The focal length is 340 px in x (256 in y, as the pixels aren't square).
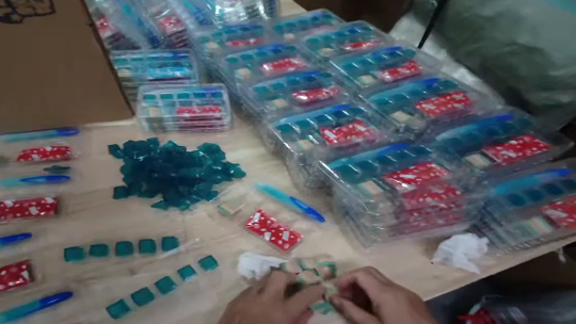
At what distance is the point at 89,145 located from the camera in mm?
513

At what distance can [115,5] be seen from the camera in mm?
606

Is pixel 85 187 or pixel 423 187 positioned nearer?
pixel 423 187

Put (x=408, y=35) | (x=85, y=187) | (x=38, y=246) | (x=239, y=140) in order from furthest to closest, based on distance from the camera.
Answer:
(x=408, y=35) > (x=239, y=140) > (x=85, y=187) > (x=38, y=246)

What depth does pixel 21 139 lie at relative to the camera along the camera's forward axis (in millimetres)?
487

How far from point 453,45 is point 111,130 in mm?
796

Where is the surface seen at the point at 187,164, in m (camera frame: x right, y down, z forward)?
(-0.152, 0.006, 0.485)

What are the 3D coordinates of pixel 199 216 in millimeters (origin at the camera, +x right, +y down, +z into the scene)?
(-124, 101, 448)

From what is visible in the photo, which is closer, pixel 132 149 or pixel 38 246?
pixel 38 246

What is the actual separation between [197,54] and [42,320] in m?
0.566

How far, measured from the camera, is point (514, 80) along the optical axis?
0.740 meters

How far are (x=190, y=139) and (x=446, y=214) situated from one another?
400mm

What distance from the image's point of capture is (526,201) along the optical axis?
42.7cm

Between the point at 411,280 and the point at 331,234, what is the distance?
0.388ft

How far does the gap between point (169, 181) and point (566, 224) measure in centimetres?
48.9

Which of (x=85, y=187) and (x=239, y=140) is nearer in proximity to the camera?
(x=85, y=187)

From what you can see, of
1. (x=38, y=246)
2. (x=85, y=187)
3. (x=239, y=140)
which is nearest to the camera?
(x=38, y=246)

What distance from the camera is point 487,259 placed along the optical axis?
45.7 centimetres

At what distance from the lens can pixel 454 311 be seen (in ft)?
3.615

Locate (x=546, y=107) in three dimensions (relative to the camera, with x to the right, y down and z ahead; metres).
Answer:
(0.503, -0.138, 0.739)

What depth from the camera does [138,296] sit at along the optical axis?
340 millimetres

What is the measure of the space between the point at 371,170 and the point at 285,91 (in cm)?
21.3

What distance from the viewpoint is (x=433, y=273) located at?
1.439ft
